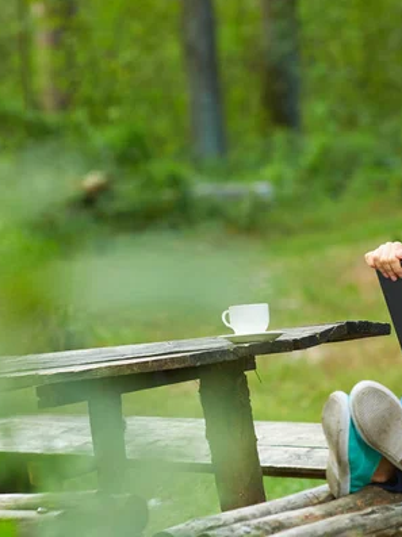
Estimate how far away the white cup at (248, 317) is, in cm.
595.3
